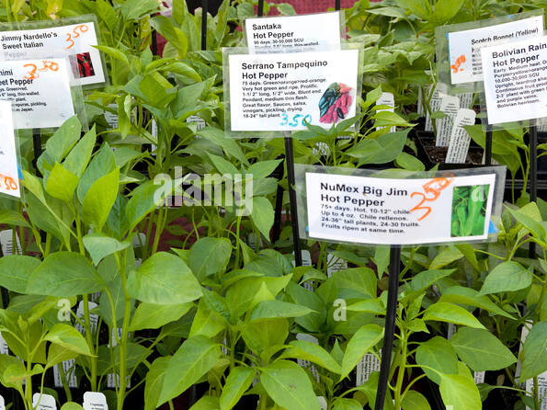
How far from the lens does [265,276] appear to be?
100 cm

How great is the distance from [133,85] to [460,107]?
88 cm

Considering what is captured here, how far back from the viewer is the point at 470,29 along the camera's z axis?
4.15 feet

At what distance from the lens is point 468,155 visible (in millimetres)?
1849

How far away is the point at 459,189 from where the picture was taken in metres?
0.86

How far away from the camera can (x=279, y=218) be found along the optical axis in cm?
145

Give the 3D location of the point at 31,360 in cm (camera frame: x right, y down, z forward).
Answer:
(-34, 22, 101)

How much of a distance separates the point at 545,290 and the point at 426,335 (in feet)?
1.19

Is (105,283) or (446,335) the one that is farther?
(446,335)

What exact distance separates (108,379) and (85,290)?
43 cm

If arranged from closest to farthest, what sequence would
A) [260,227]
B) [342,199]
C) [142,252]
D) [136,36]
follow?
[342,199] < [260,227] < [142,252] < [136,36]

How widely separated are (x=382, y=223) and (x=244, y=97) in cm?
34

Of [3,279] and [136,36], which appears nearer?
[3,279]

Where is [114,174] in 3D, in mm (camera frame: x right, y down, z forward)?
(-198, -38, 910)

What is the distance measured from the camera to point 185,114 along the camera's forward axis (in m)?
1.17

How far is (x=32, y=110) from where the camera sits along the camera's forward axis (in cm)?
114

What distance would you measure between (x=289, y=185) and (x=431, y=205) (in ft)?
1.42

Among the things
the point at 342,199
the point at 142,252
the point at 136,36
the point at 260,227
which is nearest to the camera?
the point at 342,199

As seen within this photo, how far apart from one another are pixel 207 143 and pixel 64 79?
247 millimetres

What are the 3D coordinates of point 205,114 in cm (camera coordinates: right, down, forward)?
(-12, -16, 132)

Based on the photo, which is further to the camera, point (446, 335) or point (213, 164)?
point (446, 335)

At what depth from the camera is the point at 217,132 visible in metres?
1.18

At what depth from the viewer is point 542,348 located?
1.09 meters
